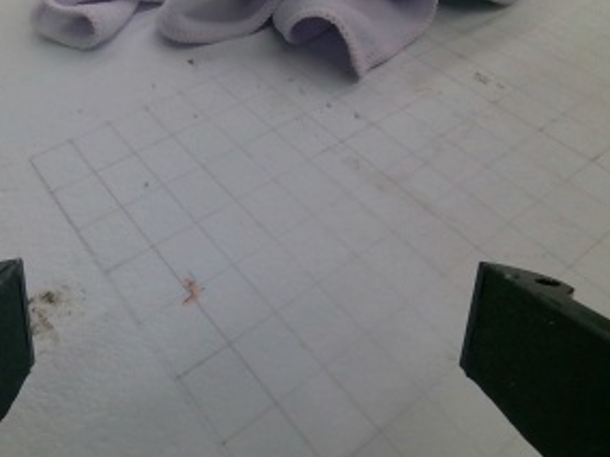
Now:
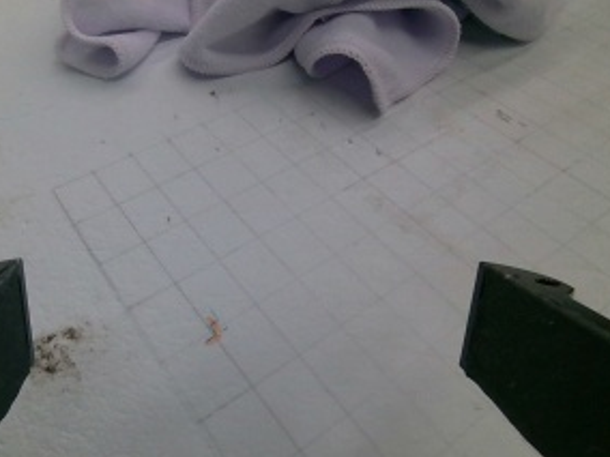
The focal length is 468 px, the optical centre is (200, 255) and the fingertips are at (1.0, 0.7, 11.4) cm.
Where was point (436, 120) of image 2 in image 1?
[414, 83]
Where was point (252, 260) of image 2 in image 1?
[230, 222]
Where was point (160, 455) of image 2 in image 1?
[138, 411]
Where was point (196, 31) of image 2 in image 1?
out of view
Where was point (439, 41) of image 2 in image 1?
[417, 5]
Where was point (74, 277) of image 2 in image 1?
[51, 243]
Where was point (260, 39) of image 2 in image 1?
[239, 6]
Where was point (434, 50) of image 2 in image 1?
[413, 14]
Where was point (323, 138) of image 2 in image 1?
[301, 103]
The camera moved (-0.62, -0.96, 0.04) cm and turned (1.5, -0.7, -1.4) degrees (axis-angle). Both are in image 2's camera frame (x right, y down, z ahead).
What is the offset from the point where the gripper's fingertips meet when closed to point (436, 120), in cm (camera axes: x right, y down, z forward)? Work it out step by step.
In image 1: (414, 83)
Lens distortion: small
Without the rotation = (414, 83) rotated by (-1.5, 0.7, 1.4) degrees = (423, 101)
Disparity in y = 101 - 120 = -19 px
Pixels from centre = 101 - 255 = -154 px
Depth = (focal length × move down - pixels from centre × move ahead) / disparity = (468 × (-0.96) - (-154) × 0.04) / (-19) = (-449.28 - (-6.16)) / (-19) = -443.12 / (-19) = 23.3 cm
Right of the camera ≈ 11.9 cm
Down from the camera ≈ -6.8 cm
Offset = (right, down, depth) - fingertips = (11.9, -6.8, 23.3) - (1.0, 0.7, 11.4) = (10.9, -7.5, 11.9) cm
Would closing now pinch that exact spot? no
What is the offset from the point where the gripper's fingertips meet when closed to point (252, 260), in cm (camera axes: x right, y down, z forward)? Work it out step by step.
In image 1: (230, 222)
Lens distortion: small
Without the rotation = (230, 222) rotated by (-1.5, 0.7, 1.4) degrees = (236, 235)
Disparity in y = 235 - 260 = -25 px
Pixels from centre = 235 - 255 = -20 px
Depth = (focal length × move down - pixels from centre × move ahead) / disparity = (468 × (-0.96) - (-20) × 0.04) / (-25) = (-449.28 - (-0.8)) / (-25) = -448.48 / (-25) = 17.9 cm
Right of the camera = (x - centre x) × depth / focal length = (252 - 200) × 17.9 / 468 = 2.0 cm
Down from the camera = (y - centre y) × depth / focal length = (260 - 255) × 17.9 / 468 = 0.2 cm
Offset = (right, down, depth) - fingertips = (2.0, 0.2, 17.9) - (1.0, 0.7, 11.4) = (1.0, -0.5, 6.5) cm
Would closing now pinch that exact spot? no
